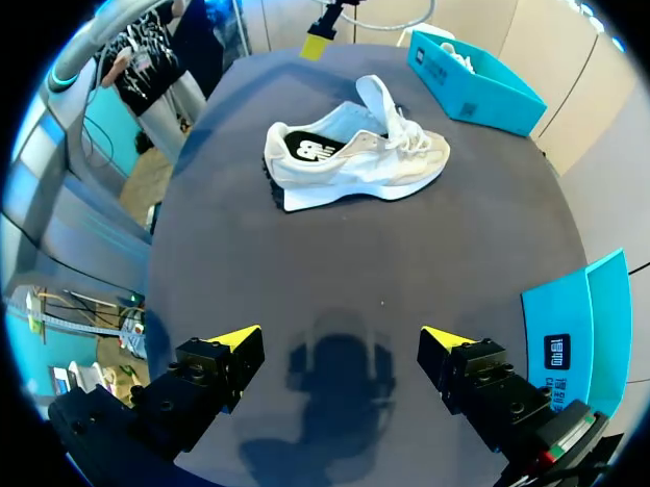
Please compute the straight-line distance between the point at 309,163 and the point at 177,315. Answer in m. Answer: 0.299 meters
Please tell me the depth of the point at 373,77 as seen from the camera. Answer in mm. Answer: 189 millimeters
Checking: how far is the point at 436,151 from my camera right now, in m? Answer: 0.284 meters
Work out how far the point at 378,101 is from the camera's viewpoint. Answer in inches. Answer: 8.8 inches
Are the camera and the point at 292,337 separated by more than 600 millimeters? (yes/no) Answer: no
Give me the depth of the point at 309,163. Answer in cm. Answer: 24.8 centimeters
